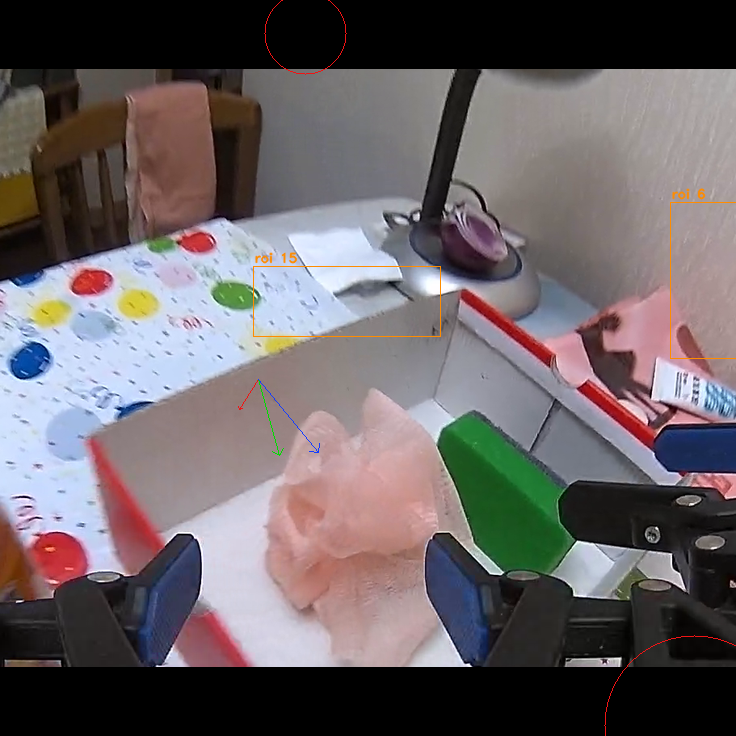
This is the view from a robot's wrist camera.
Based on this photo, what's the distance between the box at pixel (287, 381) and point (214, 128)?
Around 849 millimeters.
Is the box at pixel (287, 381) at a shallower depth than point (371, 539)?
No.
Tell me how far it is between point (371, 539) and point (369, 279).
approx 351 millimeters
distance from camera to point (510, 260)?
Roughly 640 millimeters from the viewpoint.
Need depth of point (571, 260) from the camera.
Approximately 731 millimeters.
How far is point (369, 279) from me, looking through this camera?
That's 604 millimeters.
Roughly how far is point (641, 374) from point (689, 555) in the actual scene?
My estimate is 475 millimeters.
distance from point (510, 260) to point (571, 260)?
About 140 millimeters.
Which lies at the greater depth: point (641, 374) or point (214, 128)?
Point (214, 128), I'd say.
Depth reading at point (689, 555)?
It's 125 millimeters away.
